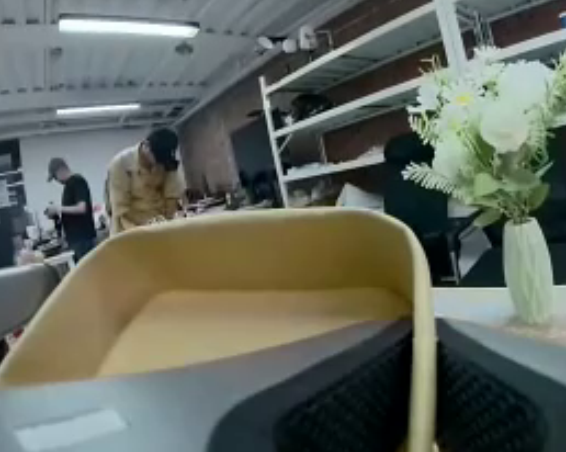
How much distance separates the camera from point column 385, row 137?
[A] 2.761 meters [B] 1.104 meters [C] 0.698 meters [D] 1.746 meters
[A] 2.761 meters
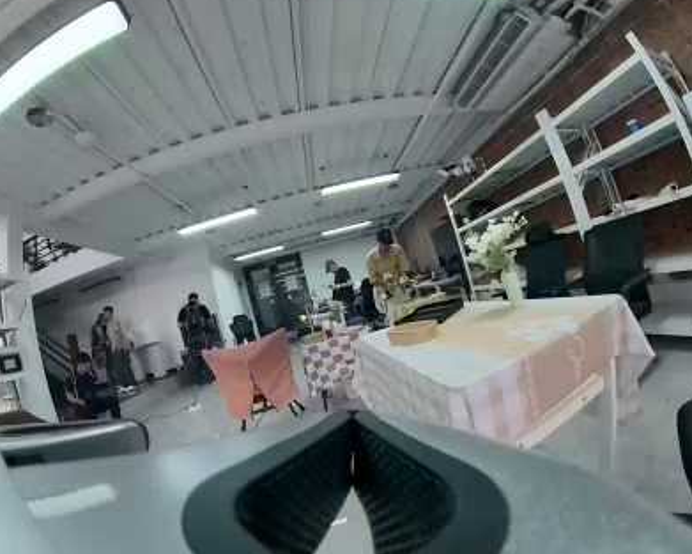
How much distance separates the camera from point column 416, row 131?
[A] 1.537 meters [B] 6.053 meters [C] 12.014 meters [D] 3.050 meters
[D] 3.050 meters
